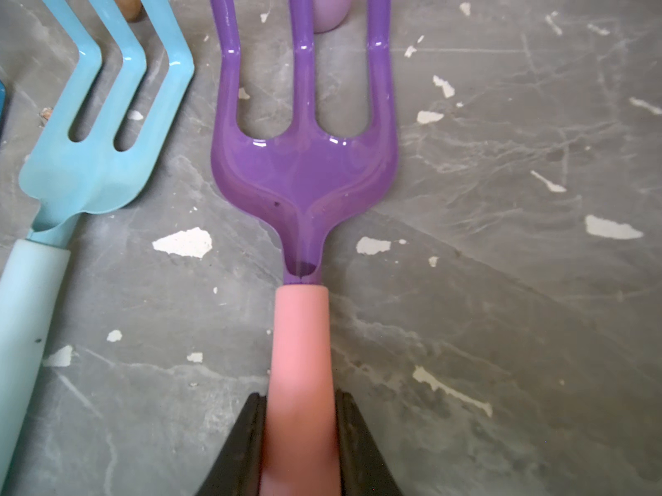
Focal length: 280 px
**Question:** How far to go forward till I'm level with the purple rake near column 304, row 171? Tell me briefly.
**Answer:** Still 0.044 m.

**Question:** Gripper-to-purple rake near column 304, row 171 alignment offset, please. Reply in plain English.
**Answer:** Needs 0.004 m right and 0.065 m up to point at the purple rake near column 304, row 171.

